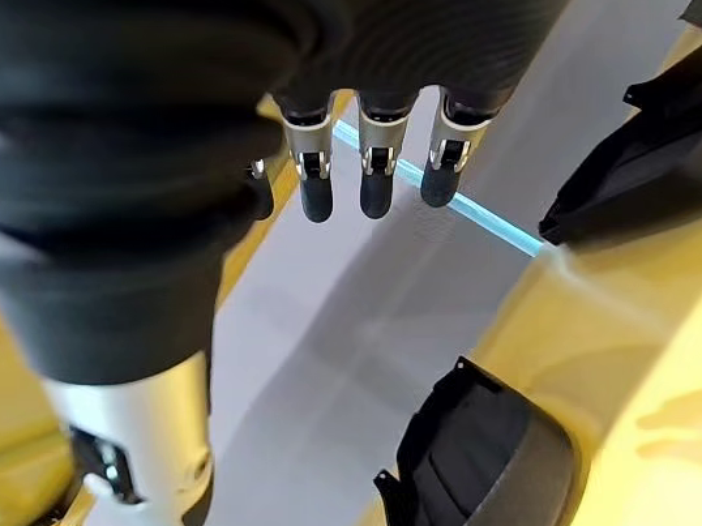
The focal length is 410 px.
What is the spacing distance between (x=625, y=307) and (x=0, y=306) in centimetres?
32.6

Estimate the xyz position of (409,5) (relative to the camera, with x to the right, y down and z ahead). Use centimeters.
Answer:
(0.9, -4.1, 6.8)

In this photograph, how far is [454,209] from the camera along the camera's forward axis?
2.441ft

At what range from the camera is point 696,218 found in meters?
0.272

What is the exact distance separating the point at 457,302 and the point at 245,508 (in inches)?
21.77

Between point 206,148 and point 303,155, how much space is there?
0.388ft

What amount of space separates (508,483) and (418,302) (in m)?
0.548

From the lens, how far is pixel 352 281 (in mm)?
759

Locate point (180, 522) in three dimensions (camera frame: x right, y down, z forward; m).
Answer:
(-0.034, 0.052, 0.080)

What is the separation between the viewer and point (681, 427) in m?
0.174

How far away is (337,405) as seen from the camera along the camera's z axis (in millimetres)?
752

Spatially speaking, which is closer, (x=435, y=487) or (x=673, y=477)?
(x=673, y=477)

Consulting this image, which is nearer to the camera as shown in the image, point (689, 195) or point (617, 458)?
point (617, 458)

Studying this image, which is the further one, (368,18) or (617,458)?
(617,458)

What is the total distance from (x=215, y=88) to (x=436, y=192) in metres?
0.135

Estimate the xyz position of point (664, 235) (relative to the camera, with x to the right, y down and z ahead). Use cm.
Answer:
(22.3, -1.9, 29.5)

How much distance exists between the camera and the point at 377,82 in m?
0.084

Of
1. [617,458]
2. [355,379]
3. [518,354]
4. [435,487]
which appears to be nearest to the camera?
[617,458]

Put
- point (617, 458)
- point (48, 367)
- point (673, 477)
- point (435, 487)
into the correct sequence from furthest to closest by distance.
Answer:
1. point (435, 487)
2. point (617, 458)
3. point (673, 477)
4. point (48, 367)

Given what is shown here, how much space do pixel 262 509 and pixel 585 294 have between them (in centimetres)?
69.7

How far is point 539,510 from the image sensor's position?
19.7cm

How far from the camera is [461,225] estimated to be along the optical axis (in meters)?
0.743

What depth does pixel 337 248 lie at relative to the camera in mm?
765
